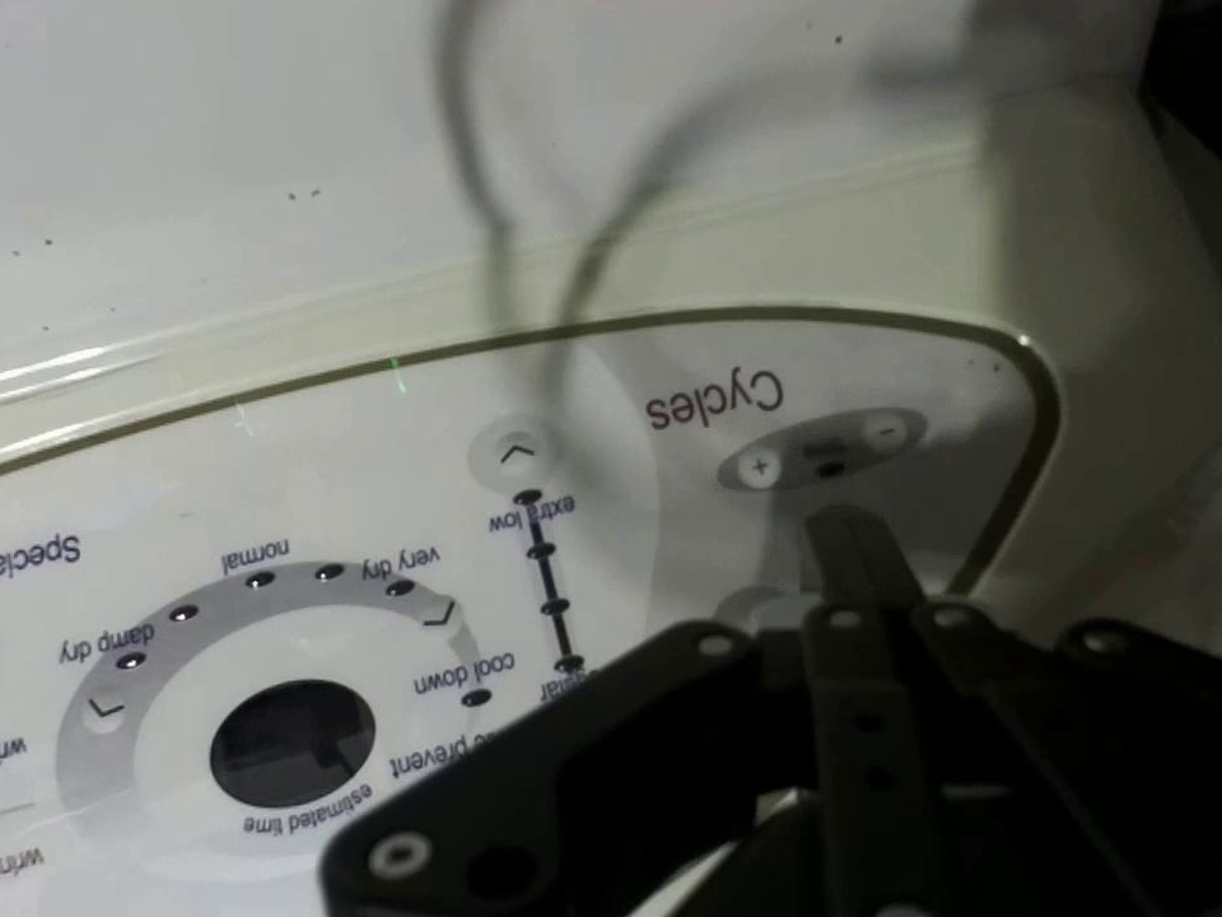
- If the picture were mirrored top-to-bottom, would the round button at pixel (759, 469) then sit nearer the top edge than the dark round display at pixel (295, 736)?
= no
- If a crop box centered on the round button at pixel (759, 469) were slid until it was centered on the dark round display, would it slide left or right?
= left
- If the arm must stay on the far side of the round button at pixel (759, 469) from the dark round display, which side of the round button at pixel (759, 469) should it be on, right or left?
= right
